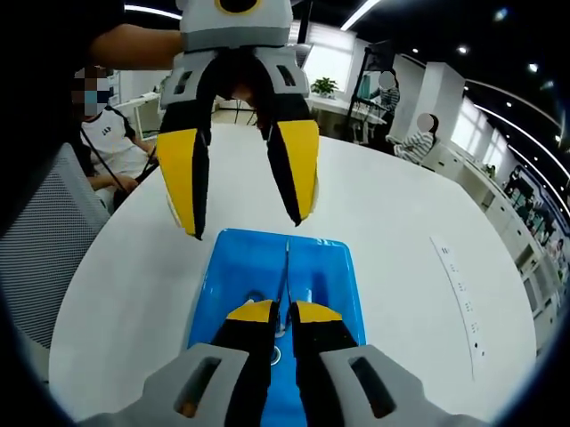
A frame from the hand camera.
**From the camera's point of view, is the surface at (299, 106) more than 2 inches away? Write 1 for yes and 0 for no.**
1

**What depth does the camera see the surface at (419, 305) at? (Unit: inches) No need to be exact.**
7 inches

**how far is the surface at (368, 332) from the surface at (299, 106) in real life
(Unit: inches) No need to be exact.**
8 inches

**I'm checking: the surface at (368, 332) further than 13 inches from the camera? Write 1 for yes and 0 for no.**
0

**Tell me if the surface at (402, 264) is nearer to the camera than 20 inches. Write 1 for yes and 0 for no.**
1

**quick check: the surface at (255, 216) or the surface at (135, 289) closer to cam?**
the surface at (135, 289)

